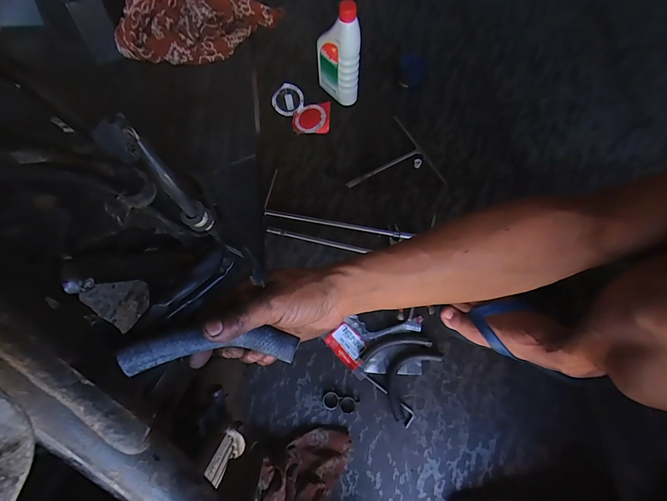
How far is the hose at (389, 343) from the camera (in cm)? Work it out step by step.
Edges: (360, 365), (432, 342)
True span ≈ 12.5 cm
Span in pixels = sqrt((432 - 360)^2 + (365 - 342)^2) = 76 px
Focal length ≈ 340 px
Distance from the camera = focal length * true span / span in pixels = 340 * 12.5 / 76 = 55.9 cm
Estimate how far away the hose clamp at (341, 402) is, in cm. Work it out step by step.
Edges: (322, 397), (355, 408)
True span ≈ 5.6 cm
Span in pixels = sqrt((355 - 322)^2 + (408 - 397)^2) = 35 px
Distance from the camera = focal length * true span / span in pixels = 340 * 5.6 / 35 = 54.4 cm
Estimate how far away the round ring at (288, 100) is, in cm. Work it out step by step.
Edges: (299, 88), (276, 111)
True span ≈ 7.1 cm
Span in pixels = sqrt((299 - 276)^2 + (111 - 88)^2) = 33 px
Distance from the camera = focal length * true span / span in pixels = 340 * 7.1 / 33 = 73.2 cm
